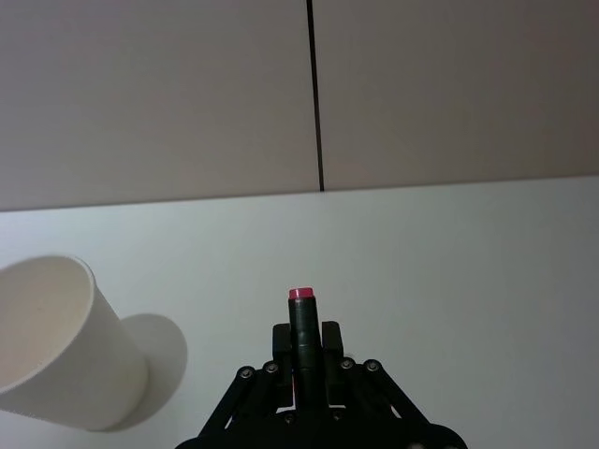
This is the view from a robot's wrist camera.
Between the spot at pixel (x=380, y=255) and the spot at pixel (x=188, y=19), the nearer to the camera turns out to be the spot at pixel (x=188, y=19).
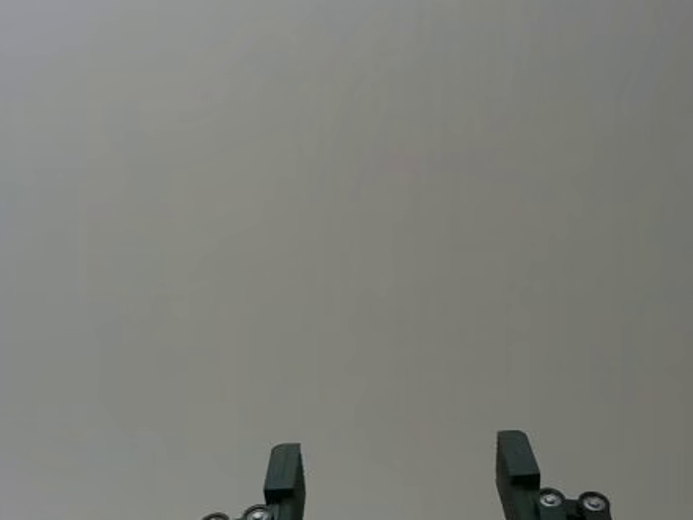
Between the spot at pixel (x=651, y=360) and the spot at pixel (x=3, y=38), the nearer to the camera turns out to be the spot at pixel (x=651, y=360).
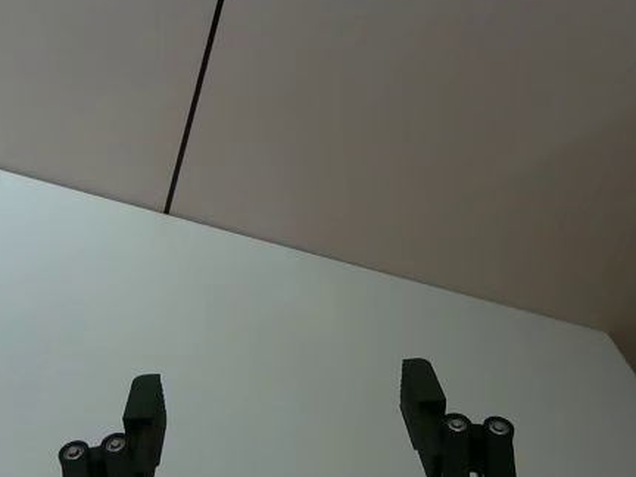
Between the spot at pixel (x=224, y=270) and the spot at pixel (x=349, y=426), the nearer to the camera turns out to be the spot at pixel (x=349, y=426).
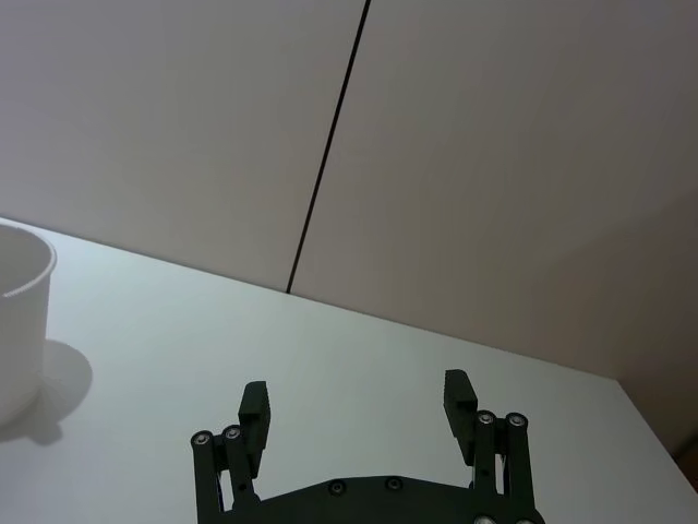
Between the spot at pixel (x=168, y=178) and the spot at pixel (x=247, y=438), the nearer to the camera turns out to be the spot at pixel (x=247, y=438).
